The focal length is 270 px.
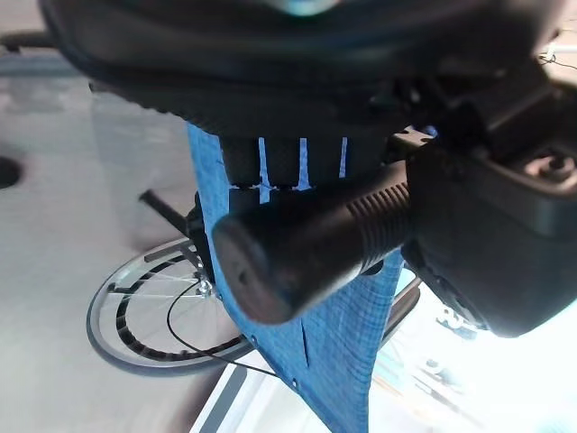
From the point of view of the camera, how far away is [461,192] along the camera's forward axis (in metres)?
0.07

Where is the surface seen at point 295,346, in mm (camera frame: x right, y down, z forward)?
(-9, 140, 314)

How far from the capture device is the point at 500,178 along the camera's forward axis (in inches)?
2.66

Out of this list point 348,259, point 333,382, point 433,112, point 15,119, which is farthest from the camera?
point 15,119

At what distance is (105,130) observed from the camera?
2.148ft

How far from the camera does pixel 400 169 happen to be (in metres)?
0.10

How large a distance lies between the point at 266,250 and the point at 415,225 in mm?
53

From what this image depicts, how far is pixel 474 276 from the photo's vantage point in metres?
0.09

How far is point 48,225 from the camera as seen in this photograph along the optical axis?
638 millimetres

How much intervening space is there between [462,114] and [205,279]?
29.15 inches

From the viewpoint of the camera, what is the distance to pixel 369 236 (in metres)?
0.09

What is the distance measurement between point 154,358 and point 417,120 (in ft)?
2.13

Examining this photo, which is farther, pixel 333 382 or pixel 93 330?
pixel 93 330

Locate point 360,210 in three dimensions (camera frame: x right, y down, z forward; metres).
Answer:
(0.019, -0.005, 0.090)

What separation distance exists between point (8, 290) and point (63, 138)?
375 millimetres

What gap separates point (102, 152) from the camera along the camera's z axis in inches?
26.24

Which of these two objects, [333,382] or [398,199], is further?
[333,382]

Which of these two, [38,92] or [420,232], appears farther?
[38,92]

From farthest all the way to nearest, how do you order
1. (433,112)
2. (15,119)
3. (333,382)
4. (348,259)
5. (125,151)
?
(125,151), (15,119), (333,382), (348,259), (433,112)

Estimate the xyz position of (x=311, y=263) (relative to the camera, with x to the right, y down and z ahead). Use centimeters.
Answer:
(0.2, 1.1, 7.7)

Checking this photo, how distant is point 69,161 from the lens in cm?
62.5

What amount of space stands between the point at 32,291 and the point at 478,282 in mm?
926

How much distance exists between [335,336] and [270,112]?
22.0 cm
